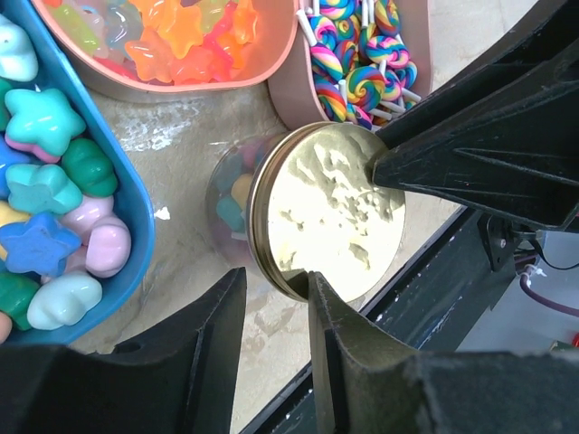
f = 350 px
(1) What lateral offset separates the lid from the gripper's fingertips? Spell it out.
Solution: two centimetres to the right
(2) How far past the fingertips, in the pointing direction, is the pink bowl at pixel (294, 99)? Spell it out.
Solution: eight centimetres
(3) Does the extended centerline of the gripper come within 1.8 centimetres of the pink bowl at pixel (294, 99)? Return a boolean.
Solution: false
